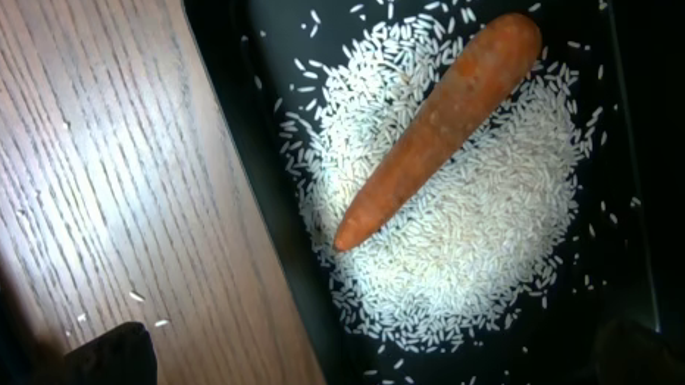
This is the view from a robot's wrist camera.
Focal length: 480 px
How far does the TCP still need to travel forward to reach the level of the carrot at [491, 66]?
12cm.
can u tell if the carrot is left or right of gripper
Right.
Determine if the black tray at [657, 263] is positioned left of the end effector. Yes or no?
No.
Tell me whether the jaws would still fall short of the black tray at [657, 263] once pushed 30cm along their axis. Yes or no?
No.
My camera shows the carrot; should I move up or down in this frame to point straight at it?
Up.
